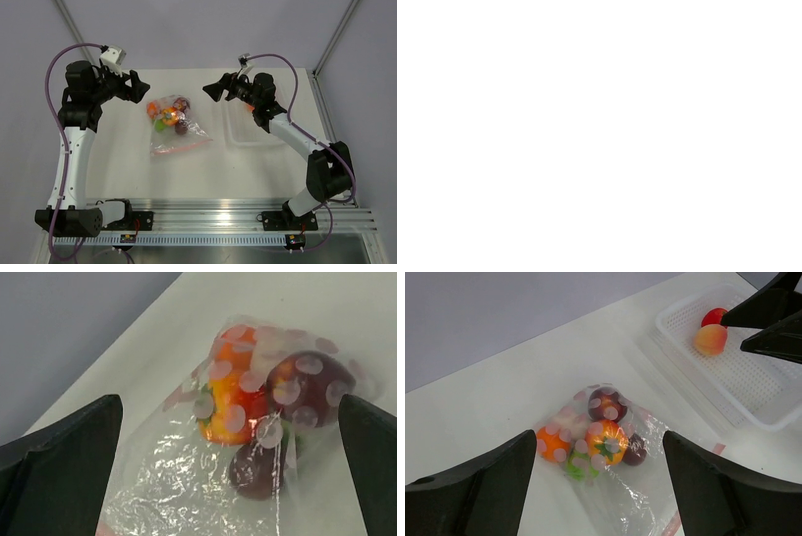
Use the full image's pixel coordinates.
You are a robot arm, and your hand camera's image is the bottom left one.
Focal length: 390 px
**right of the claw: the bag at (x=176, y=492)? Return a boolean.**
False

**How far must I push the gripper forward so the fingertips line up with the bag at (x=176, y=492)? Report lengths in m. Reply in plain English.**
The forward offset of the bag at (x=176, y=492) from the gripper's fingertips along the gripper's axis is 0.096 meters.

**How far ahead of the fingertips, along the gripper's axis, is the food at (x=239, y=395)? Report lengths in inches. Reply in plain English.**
The forward distance from the fingertips along the gripper's axis to the food at (x=239, y=395) is 5.9 inches.

